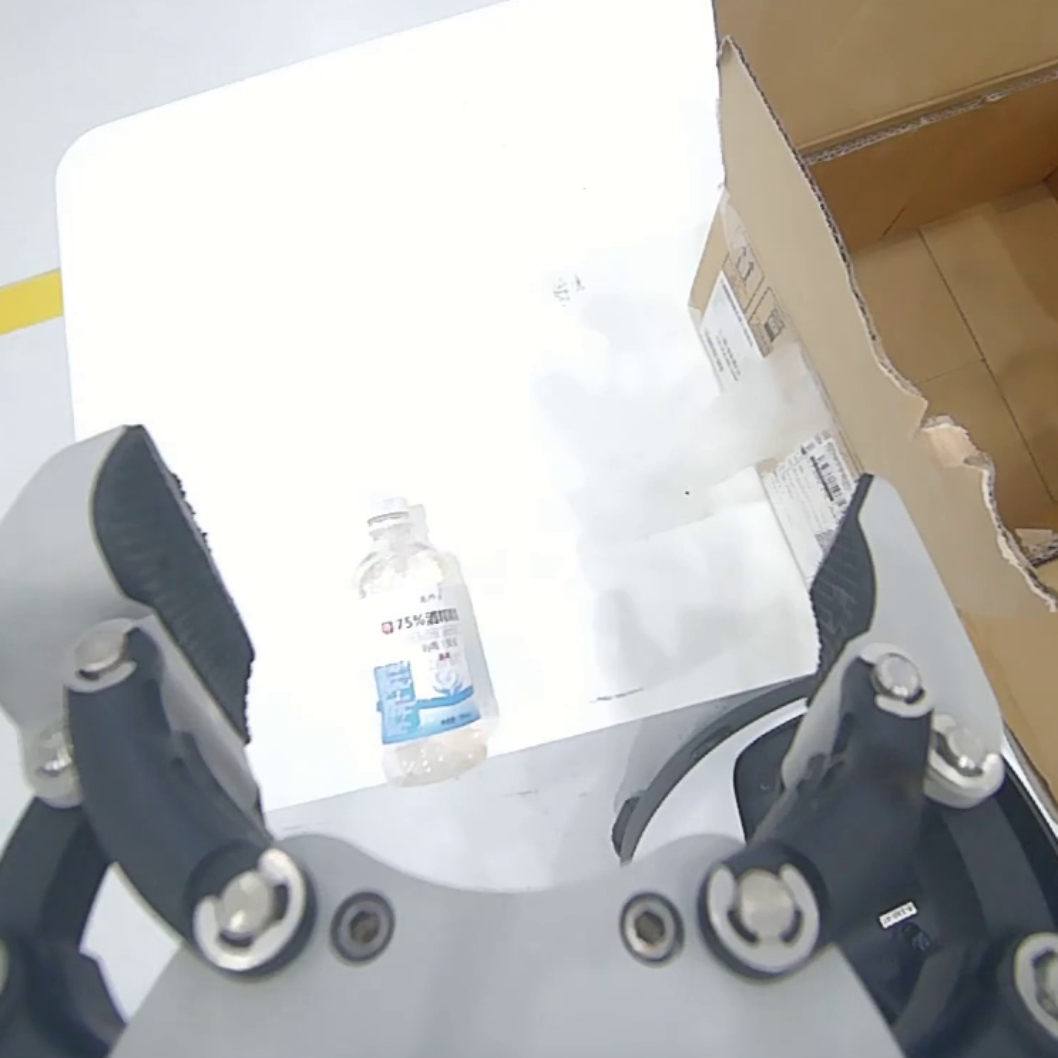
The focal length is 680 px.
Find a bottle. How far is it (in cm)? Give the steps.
Position in the image: (410, 590)
Edge pixels: (401, 499), (442, 778)
Apparent size = √((442 - 401)² + (778 - 499)²) = 282 px
True size ≈ 17.7 cm
Depth = focal length · true size / apparent size = 680 · 17.7 / 282 = 42.7 cm
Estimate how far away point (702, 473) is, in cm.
45.3
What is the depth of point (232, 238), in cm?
50.6
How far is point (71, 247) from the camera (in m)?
0.517
